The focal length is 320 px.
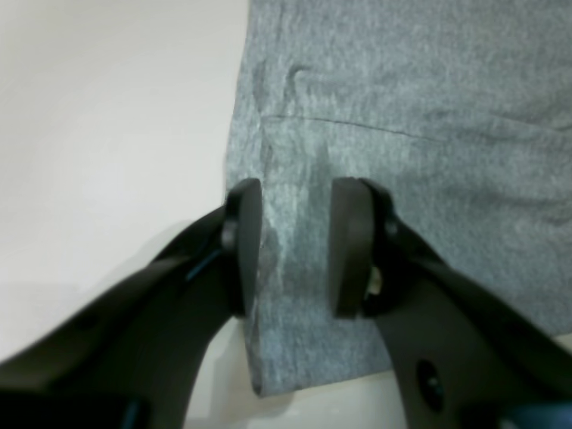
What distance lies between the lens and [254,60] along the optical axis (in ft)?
0.61

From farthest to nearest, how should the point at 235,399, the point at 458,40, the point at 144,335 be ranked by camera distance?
the point at 458,40, the point at 235,399, the point at 144,335

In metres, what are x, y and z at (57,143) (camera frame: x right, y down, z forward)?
(-0.108, -0.034, 0.162)

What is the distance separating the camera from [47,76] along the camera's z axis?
0.17m

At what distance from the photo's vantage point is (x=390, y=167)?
18.5cm

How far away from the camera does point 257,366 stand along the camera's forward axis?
156 millimetres

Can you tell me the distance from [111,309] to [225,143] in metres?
0.13

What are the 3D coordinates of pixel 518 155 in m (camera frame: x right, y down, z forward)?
(0.157, -0.040, 0.207)

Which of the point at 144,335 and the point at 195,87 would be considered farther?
the point at 195,87

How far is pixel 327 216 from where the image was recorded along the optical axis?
173mm

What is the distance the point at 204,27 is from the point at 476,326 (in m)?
0.20

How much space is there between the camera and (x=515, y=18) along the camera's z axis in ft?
0.78

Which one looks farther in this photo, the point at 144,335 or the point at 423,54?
the point at 423,54

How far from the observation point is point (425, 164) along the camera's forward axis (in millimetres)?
191

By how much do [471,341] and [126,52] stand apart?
7.81 inches

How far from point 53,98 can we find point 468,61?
252mm

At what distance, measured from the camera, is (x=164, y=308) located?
7.0cm

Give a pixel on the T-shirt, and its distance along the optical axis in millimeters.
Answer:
(456, 119), 201 millimeters
